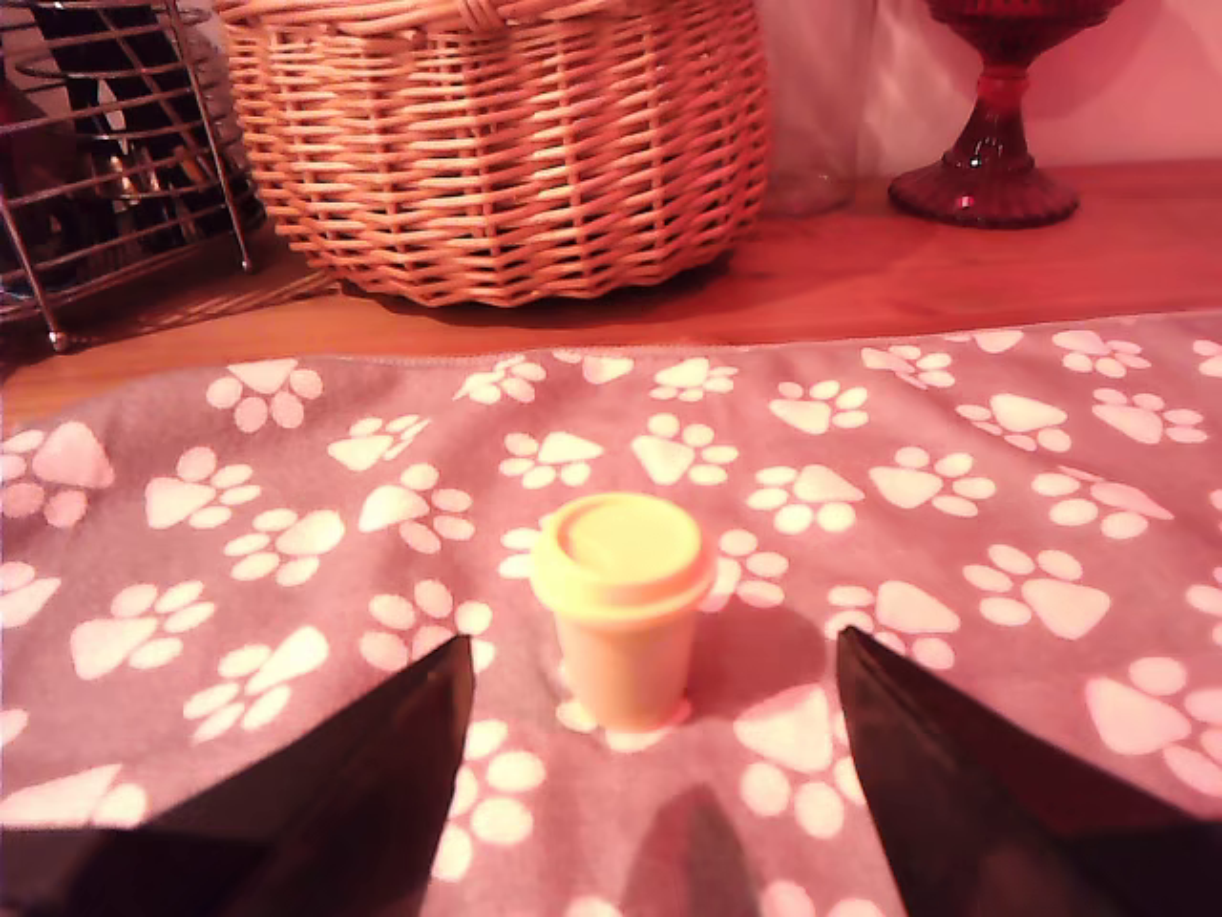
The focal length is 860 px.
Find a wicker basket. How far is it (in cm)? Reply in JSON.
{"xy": [455, 151], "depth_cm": 30.0}
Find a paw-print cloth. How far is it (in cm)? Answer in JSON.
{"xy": [239, 543], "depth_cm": 23.5}
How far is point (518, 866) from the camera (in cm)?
15.5
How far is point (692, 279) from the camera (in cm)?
38.5
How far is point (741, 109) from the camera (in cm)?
33.4
